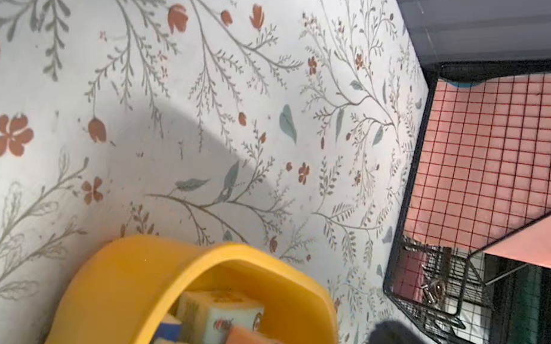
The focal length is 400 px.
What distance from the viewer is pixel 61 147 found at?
154mm

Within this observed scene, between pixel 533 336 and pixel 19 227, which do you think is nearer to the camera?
pixel 19 227

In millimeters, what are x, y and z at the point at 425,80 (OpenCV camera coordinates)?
(191, -119, 596)

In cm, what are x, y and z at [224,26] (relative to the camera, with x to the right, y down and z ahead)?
(-3.0, -8.1, 23.2)

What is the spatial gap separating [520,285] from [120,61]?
25.45 inches

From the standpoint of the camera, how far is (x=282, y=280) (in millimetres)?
206

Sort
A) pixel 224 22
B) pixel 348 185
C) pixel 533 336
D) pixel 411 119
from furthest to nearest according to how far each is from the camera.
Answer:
1. pixel 533 336
2. pixel 411 119
3. pixel 348 185
4. pixel 224 22

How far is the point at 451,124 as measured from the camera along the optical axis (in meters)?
0.558

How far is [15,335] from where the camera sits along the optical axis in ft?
0.490

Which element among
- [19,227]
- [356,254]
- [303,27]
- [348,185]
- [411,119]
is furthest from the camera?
[411,119]

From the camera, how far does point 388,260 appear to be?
52.2cm

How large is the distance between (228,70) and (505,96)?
0.420 meters

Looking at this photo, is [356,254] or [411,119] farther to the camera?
[411,119]

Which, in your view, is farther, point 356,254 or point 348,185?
point 356,254

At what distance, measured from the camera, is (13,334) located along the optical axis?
0.148 metres

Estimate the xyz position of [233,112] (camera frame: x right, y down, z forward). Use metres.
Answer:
(-0.027, -0.035, 0.250)

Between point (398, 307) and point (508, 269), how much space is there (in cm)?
20.8

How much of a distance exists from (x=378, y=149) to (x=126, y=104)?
330mm

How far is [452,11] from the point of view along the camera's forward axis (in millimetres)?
513

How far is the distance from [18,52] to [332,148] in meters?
0.278

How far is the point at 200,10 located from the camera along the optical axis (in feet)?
0.700

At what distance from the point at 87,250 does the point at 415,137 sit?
0.466 m

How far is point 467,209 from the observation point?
1.677ft
